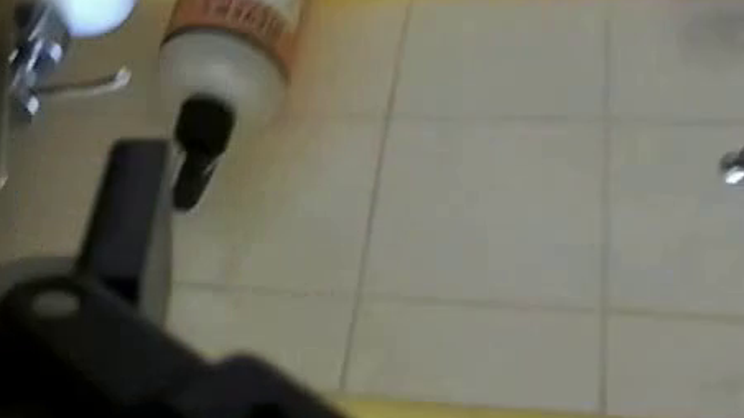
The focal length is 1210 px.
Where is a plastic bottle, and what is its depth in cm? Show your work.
Location: (226, 65)
Endpoints: (164, 45), (288, 77)
Apparent size = √((288 - 164)² + (77 - 45)²) = 128 px
Real size ≈ 6.4 cm
Distance = focal length · real size / apparent size = 1210 · 6.4 / 128 = 60.5 cm
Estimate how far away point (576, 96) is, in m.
0.611
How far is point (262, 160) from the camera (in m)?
0.621
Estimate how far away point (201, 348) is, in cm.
55.0
